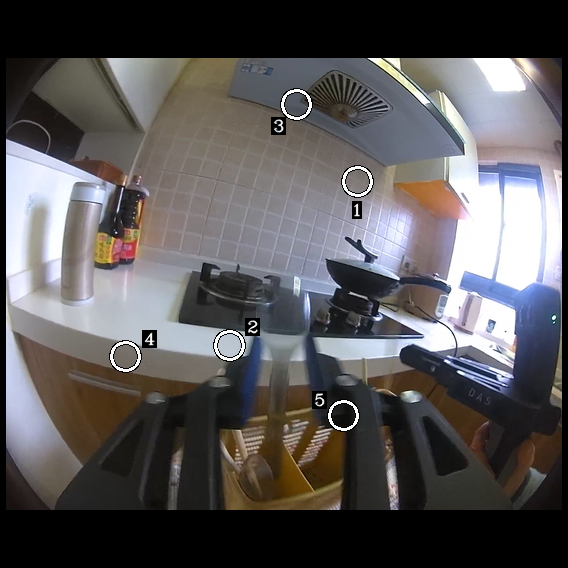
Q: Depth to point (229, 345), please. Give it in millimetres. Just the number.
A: 298
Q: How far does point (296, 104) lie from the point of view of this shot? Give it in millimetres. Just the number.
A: 646
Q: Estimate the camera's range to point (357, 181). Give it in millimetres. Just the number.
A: 909
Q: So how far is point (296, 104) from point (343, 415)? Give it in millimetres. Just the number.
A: 999
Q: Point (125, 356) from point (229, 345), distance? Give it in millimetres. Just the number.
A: 154
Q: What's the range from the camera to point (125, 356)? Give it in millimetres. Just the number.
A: 213
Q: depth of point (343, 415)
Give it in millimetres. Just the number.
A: 63
